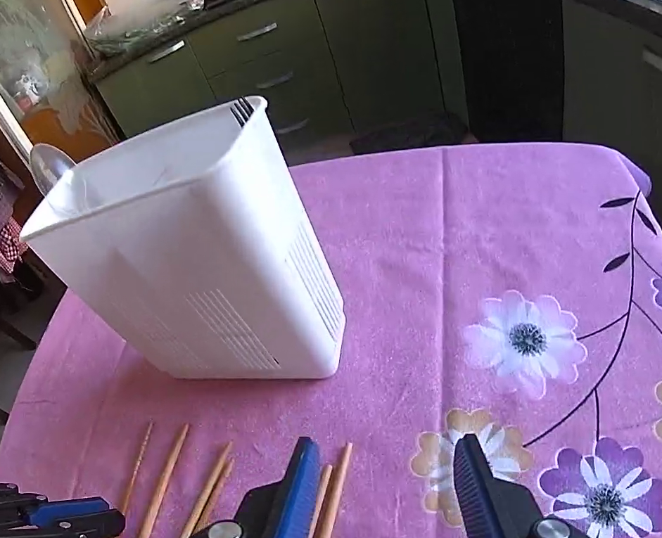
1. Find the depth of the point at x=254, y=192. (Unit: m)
0.167
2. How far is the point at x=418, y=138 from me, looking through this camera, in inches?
67.4
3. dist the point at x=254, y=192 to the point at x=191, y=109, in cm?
163.4
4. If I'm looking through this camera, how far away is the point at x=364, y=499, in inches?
7.9
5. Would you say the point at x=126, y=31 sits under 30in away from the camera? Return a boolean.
False
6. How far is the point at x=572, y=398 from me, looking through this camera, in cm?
20.0
